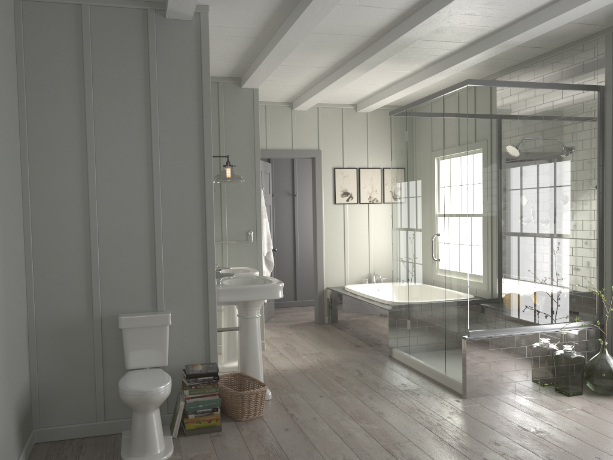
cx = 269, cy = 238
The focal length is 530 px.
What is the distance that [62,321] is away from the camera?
3.34 meters

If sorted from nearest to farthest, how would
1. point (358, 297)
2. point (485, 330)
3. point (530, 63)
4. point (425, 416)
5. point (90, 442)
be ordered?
point (90, 442), point (425, 416), point (485, 330), point (530, 63), point (358, 297)

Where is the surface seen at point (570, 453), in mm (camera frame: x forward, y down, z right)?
(3023, 1230, 1717)

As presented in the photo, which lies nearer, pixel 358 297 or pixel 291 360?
pixel 291 360

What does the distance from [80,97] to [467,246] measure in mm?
2891

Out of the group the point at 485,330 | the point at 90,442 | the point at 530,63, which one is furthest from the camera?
the point at 530,63

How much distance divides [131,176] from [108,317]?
919 millimetres

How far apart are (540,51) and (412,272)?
2.23 m

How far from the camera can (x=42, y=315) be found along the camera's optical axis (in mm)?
3308

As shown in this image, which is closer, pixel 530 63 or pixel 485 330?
pixel 485 330

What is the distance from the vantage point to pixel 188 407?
335cm

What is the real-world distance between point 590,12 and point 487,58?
1042mm

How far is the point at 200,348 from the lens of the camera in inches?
140

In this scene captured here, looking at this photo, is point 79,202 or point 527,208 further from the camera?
point 527,208

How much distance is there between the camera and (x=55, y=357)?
3.34 meters

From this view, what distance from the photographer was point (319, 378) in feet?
14.8

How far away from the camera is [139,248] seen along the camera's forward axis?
3.44 m

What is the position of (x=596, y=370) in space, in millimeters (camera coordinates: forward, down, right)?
(3920, 979, 2422)

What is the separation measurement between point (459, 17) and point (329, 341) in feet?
11.3

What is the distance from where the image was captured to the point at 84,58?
3.30 meters

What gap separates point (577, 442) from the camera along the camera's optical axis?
317 cm

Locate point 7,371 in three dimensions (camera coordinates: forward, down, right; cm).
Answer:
(274, 69, -136)

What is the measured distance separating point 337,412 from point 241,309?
1011 mm
